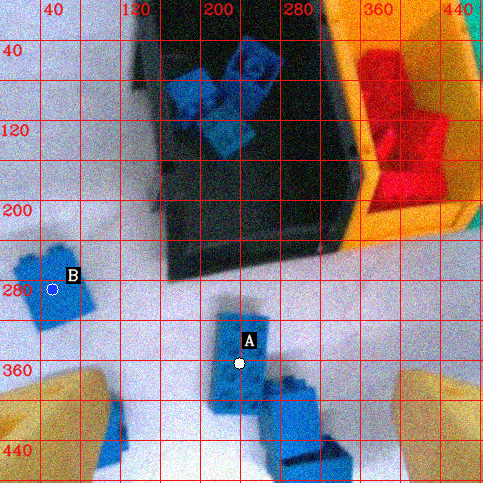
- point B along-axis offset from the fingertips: 11.7 cm
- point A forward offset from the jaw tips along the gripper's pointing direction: 12.7 cm
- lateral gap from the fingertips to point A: left: 0.6 cm
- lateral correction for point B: left
